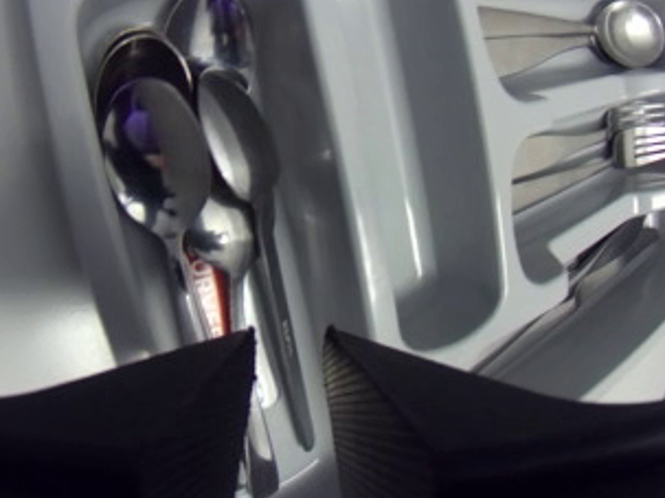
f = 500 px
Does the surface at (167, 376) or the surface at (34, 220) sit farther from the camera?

The surface at (34, 220).

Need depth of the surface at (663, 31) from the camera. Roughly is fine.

25 cm.

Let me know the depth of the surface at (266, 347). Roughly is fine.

16 cm.

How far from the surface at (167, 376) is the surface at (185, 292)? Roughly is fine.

8 cm.

